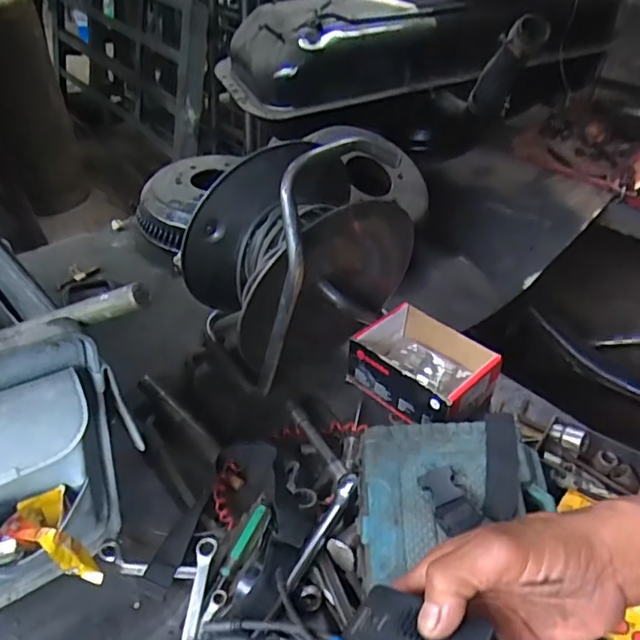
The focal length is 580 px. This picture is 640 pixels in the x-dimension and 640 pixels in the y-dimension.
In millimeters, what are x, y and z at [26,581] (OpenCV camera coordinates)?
(-304, 271, 593)

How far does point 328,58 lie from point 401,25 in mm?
158

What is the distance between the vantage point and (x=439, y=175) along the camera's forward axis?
1266 mm

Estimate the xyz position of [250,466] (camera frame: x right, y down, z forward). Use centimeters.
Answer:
(-8.5, 17.8, 70.5)

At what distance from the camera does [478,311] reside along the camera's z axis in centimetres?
103.0

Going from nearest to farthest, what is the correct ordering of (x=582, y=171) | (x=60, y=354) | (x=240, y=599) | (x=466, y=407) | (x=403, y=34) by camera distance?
(x=60, y=354) < (x=240, y=599) < (x=466, y=407) < (x=403, y=34) < (x=582, y=171)

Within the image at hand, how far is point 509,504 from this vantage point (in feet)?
1.89

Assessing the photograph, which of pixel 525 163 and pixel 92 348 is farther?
pixel 525 163

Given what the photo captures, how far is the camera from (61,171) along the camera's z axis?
2099 mm

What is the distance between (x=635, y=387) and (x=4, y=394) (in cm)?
131.6

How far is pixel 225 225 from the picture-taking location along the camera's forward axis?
0.74 m

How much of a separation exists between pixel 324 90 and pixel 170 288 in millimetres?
504

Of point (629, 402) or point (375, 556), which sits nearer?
point (375, 556)

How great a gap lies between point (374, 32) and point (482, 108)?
0.25 metres

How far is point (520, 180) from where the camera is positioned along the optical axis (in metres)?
1.27

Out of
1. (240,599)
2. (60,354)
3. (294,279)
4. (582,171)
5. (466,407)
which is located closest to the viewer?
(60,354)

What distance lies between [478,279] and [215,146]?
4.691ft

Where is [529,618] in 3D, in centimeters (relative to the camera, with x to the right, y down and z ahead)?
(12.2, 17.5, 34.1)

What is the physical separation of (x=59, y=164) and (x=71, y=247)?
3.968 feet

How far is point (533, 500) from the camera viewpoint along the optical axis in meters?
0.59

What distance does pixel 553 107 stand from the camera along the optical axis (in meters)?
1.81

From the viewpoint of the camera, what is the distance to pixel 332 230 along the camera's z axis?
0.70 m

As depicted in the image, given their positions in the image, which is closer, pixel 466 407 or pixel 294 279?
pixel 294 279
